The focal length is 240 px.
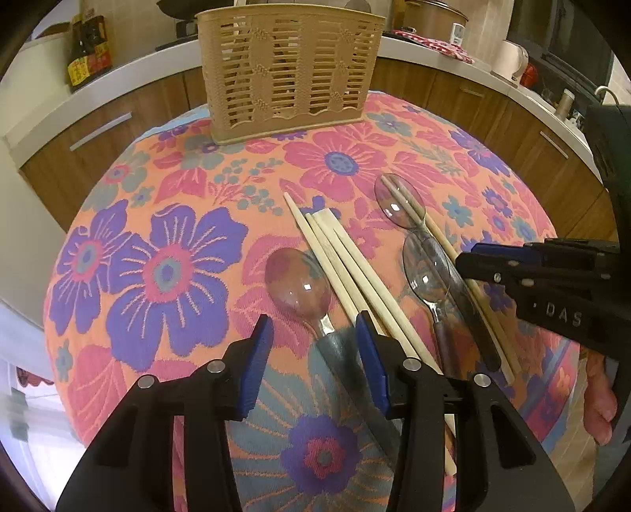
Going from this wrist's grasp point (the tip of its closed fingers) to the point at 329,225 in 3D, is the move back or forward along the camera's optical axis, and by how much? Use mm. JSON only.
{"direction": "forward", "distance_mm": 34}

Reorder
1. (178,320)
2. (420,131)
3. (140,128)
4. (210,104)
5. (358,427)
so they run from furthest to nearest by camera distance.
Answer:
(140,128) → (420,131) → (210,104) → (178,320) → (358,427)

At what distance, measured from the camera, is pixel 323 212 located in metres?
0.169

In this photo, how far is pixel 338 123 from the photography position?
0.824 ft

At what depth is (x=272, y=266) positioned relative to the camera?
14.7 centimetres

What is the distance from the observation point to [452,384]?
0.218 ft

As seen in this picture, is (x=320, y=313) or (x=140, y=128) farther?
(x=140, y=128)

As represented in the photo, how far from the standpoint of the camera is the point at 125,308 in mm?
120

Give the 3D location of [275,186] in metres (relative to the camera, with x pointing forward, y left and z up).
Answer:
(0.185, 0.032, 0.059)

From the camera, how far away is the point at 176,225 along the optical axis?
0.517 feet

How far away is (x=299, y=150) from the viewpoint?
216 mm

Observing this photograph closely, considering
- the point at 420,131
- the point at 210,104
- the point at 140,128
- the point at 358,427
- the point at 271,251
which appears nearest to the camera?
the point at 358,427

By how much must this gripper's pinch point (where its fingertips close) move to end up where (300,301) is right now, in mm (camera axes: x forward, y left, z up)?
(7, 9, 12)

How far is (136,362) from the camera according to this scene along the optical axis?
105 millimetres

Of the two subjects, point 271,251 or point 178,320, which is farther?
point 271,251

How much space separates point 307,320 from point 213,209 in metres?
0.108

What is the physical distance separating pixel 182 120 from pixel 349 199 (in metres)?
0.259

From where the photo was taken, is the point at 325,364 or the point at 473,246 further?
the point at 473,246

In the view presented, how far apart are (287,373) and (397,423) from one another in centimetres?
6.7

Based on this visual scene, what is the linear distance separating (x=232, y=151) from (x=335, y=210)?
12.3cm

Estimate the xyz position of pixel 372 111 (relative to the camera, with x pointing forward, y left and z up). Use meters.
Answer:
(0.288, -0.080, 0.211)

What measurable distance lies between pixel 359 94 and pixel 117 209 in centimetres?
28.6

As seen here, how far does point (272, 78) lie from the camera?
0.176 meters

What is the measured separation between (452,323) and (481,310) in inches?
1.12

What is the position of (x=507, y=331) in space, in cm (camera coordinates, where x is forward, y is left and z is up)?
(13.4, -14.5, -5.3)

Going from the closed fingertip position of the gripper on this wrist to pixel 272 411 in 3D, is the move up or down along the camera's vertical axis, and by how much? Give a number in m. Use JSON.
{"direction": "down", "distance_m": 0.041}

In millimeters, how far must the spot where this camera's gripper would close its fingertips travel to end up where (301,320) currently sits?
8
